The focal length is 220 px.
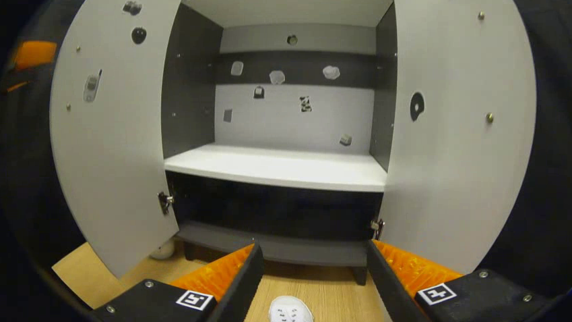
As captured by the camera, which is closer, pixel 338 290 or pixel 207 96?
pixel 338 290

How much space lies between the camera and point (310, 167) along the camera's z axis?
18.81 inches

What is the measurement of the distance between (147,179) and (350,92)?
585 millimetres

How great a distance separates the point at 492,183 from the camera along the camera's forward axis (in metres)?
0.118

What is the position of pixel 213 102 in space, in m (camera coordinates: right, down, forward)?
(-0.240, -0.206, 0.647)

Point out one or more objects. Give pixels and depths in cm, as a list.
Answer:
- shoe cabinet (282, 166): 48.1 cm

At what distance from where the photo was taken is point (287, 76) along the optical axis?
597mm

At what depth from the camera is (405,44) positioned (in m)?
0.278

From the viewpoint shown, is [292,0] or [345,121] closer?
[292,0]

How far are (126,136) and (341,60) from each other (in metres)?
0.592

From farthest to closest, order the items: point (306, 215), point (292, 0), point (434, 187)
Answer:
1. point (306, 215)
2. point (292, 0)
3. point (434, 187)

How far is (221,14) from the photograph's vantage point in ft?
1.553

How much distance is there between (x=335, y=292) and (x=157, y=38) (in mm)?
763

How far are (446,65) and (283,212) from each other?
1.767 ft

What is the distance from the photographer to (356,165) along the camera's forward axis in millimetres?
500

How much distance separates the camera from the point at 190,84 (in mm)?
511

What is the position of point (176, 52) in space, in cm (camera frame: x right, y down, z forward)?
(-28.2, -29.1, 42.1)

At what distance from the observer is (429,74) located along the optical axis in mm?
220
